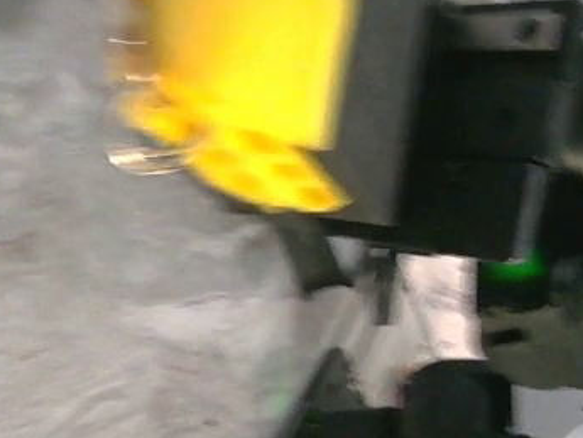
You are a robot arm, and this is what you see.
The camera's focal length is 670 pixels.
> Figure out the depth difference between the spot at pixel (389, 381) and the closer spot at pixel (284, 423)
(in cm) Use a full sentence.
The depth offset of the spot at pixel (389, 381) relative to the spot at pixel (284, 423) is 17.5 centimeters.
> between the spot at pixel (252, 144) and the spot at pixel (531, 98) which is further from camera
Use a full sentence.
In terms of distance to the camera, between the spot at pixel (252, 144) and the spot at pixel (531, 98) the larger belongs to the spot at pixel (531, 98).
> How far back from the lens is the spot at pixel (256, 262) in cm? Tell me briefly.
The spot at pixel (256, 262) sits 46.8 centimeters from the camera.
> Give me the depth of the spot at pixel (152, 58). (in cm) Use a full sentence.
The z-distance from the camera to the spot at pixel (152, 58) is 11.9 centimeters.
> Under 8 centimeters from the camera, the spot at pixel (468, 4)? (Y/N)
N
